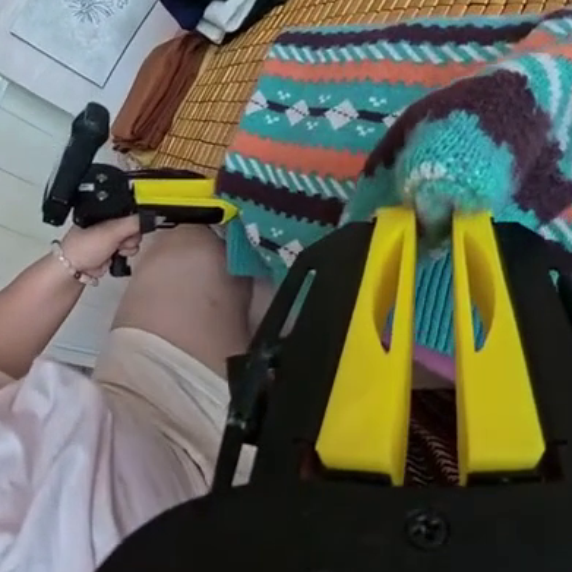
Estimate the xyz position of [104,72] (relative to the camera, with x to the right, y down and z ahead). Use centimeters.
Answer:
(-61.1, -61.1, 115.3)

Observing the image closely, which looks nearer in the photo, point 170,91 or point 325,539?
point 325,539

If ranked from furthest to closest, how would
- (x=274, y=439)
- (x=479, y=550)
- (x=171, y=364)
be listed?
1. (x=171, y=364)
2. (x=274, y=439)
3. (x=479, y=550)

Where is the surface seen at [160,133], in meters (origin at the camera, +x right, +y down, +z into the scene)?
(-0.292, -0.315, 0.870)

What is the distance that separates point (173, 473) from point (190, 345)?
17.6 cm

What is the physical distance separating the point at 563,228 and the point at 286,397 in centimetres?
26.2

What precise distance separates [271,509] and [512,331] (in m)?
0.054

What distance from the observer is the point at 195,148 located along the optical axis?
0.759 meters

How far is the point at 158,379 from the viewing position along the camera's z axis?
18.71 inches

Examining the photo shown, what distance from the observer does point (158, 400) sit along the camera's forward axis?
45.5 centimetres

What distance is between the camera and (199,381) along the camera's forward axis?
0.483 metres

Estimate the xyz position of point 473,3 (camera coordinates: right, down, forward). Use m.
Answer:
(0.207, -0.341, 0.378)

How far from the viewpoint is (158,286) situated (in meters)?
0.595

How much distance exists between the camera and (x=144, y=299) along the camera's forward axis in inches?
22.98

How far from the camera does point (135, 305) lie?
0.583m

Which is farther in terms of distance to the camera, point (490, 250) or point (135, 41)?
point (135, 41)

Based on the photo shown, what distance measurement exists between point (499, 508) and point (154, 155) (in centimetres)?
97.6

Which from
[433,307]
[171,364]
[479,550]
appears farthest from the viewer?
[171,364]

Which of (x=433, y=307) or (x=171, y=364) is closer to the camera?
(x=433, y=307)

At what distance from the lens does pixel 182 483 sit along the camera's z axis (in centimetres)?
37.4

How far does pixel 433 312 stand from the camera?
312 millimetres

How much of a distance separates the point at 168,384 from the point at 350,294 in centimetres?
42.6

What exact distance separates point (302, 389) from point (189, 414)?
1.338ft
